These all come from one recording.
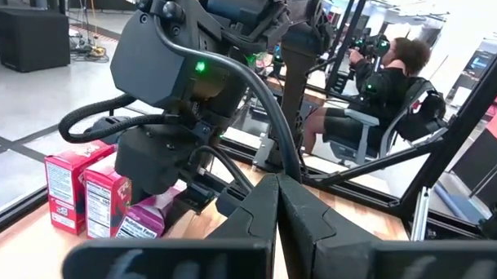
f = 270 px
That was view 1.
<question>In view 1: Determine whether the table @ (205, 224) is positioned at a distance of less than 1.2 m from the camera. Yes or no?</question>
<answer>yes</answer>
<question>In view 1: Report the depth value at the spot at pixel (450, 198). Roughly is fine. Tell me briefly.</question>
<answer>About 2.8 m.</answer>
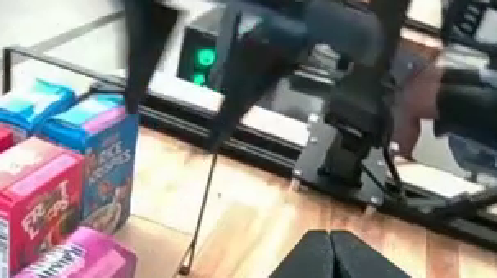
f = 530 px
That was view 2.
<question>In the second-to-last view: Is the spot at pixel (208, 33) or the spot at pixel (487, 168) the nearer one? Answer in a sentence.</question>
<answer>The spot at pixel (208, 33) is the nearer one.</answer>
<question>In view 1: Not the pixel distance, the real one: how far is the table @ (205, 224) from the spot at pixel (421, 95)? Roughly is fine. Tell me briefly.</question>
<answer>Straight line: 2.0 m.</answer>
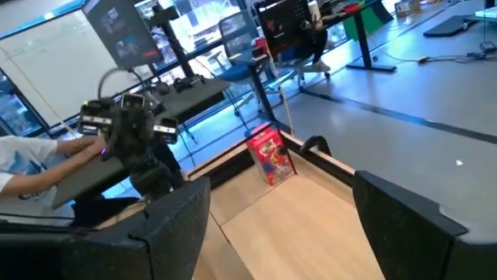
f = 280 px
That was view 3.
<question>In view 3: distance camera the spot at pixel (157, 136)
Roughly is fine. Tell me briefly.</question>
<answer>Estimated at 0.6 m.</answer>
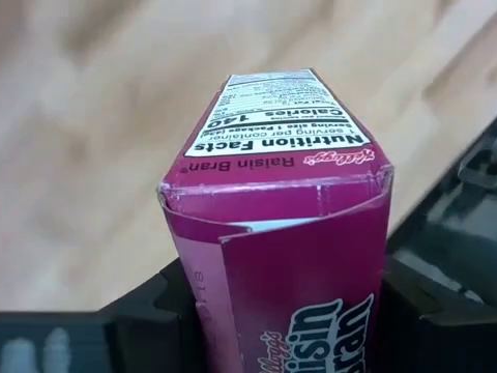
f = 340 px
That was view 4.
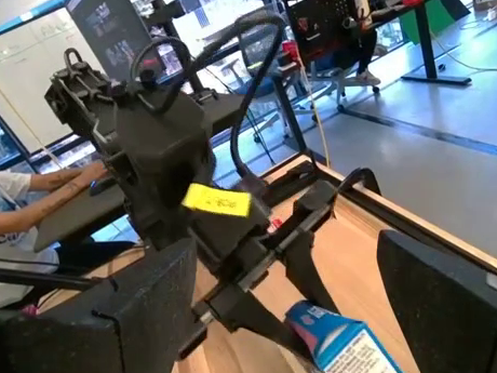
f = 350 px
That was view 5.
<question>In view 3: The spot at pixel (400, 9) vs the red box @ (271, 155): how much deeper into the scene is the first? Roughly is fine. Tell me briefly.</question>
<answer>3.5 m, approximately.</answer>
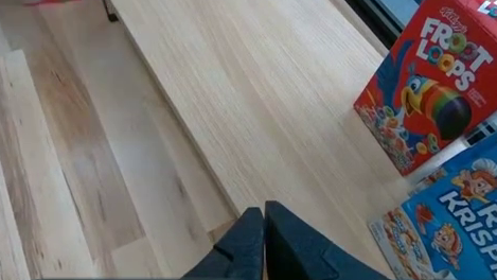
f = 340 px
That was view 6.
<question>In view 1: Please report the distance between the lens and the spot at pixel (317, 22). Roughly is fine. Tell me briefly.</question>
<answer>Around 0.4 m.</answer>
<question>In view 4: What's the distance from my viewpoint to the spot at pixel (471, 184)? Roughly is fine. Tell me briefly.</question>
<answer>Approximately 0.3 m.</answer>
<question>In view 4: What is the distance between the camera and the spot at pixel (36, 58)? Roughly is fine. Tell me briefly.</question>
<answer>Around 0.2 m.</answer>
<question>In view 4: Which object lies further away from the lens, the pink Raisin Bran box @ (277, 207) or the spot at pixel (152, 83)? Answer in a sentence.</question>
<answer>The spot at pixel (152, 83) is farther.</answer>
